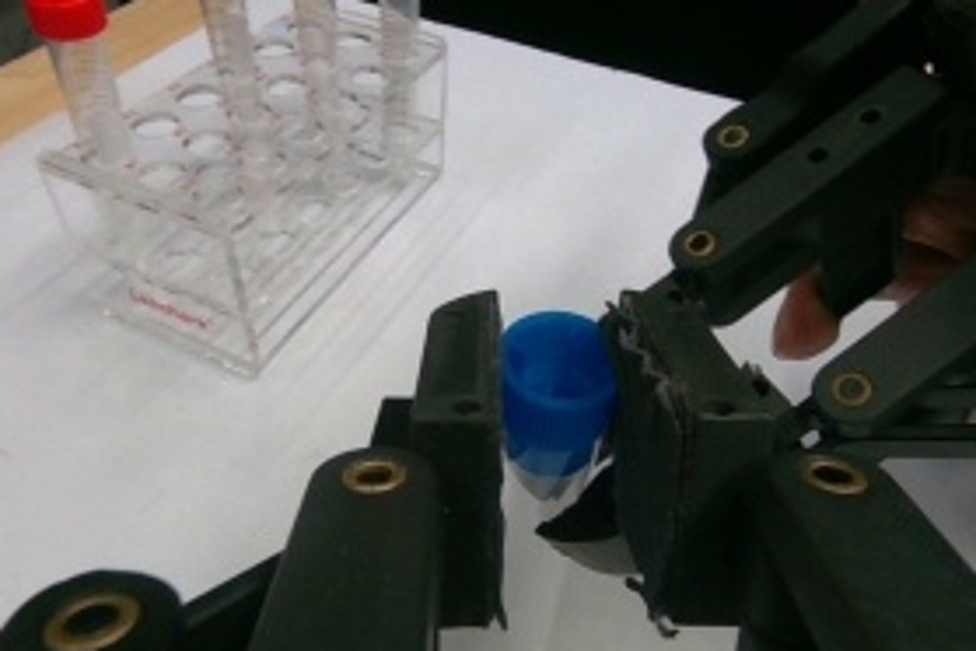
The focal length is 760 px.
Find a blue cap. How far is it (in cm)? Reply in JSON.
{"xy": [554, 358], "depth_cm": 10.0}
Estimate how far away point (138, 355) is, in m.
0.29
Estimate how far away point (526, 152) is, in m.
0.41
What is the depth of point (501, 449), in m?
0.08
